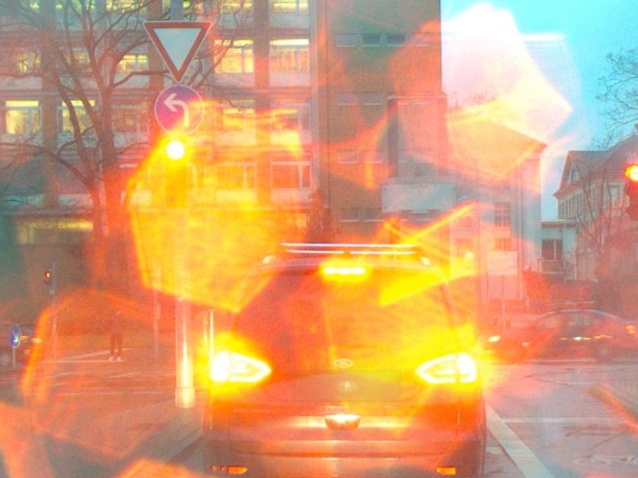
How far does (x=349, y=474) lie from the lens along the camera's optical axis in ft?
24.3

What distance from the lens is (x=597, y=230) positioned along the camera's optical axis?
1520 centimetres

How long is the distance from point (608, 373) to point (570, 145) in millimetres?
4356

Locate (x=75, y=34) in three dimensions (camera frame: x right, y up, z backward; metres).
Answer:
(-2.90, 2.34, -15.39)

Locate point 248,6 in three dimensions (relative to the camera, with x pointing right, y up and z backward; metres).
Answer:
(-0.85, 2.72, -15.61)

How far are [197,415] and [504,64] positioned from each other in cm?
1193

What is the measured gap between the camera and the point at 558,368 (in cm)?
1522

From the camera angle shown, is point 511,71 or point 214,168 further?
point 511,71

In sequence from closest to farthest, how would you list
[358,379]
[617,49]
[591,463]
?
[358,379] → [591,463] → [617,49]

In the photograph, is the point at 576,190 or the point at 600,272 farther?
the point at 576,190

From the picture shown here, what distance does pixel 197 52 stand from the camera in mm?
15623

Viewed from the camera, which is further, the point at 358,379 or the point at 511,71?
the point at 511,71

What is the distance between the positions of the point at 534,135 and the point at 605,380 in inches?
183

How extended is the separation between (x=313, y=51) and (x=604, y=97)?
494cm

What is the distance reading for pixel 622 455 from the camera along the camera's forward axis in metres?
14.9

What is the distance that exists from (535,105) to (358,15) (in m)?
3.99

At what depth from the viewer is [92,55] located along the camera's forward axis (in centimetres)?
1545

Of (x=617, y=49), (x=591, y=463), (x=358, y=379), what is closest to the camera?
(x=358, y=379)

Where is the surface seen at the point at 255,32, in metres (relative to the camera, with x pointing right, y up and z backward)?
(-0.78, 2.42, -15.65)

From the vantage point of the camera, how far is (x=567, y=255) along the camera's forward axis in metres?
15.3

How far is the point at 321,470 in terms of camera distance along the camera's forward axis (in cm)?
745

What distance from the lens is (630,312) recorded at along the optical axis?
15.1 metres

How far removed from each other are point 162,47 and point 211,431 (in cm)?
879
